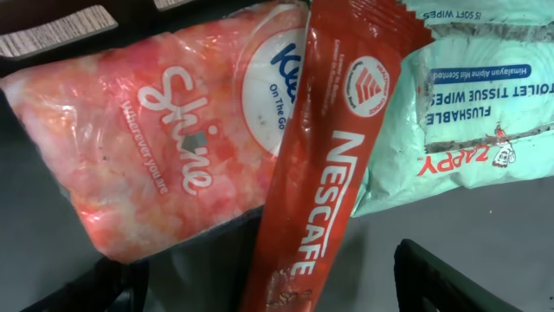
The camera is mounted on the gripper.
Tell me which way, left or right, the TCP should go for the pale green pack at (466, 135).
Should be right.

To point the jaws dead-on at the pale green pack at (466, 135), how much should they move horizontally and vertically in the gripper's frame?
Move 6.6 centimetres right and 3.7 centimetres up.

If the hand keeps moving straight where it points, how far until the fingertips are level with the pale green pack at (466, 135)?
The pale green pack at (466, 135): 1.8 centimetres.

